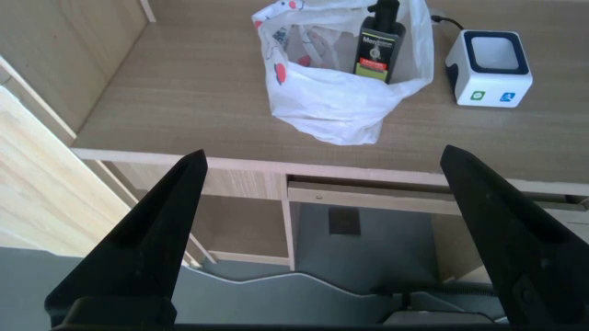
I'm trying to figure out how much farther back point (291, 230) is than point (111, 68). Any idea? Answer in centimeters.
19.0 centimetres
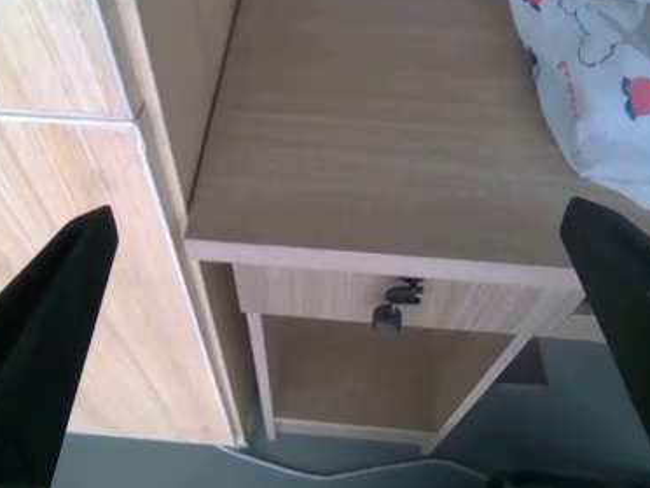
I'm trying to figure out how much farther back point (500, 415) is than point (123, 408). Any idea? Answer in centimeters.
26.1 centimetres
